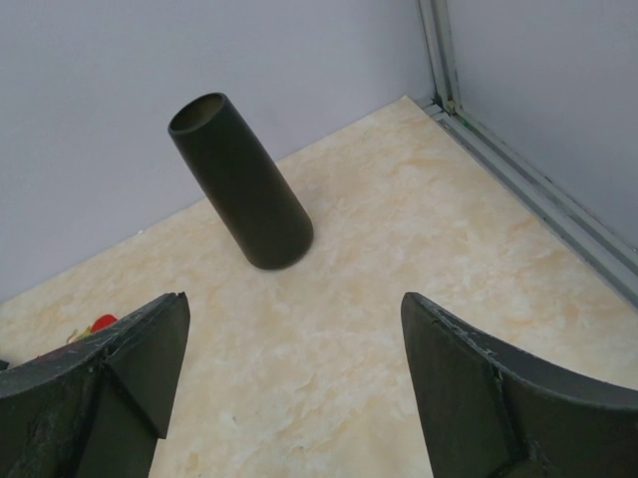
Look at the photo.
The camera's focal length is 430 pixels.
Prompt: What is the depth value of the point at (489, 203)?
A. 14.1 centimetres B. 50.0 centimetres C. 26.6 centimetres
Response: B

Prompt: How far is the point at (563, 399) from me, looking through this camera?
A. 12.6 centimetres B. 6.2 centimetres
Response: B

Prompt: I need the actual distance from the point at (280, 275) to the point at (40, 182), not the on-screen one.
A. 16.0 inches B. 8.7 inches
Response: A

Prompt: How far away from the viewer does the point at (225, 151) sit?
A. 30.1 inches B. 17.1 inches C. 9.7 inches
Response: B

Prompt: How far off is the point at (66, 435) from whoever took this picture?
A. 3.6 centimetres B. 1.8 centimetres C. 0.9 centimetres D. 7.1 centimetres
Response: D

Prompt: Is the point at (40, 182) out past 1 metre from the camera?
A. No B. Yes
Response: A

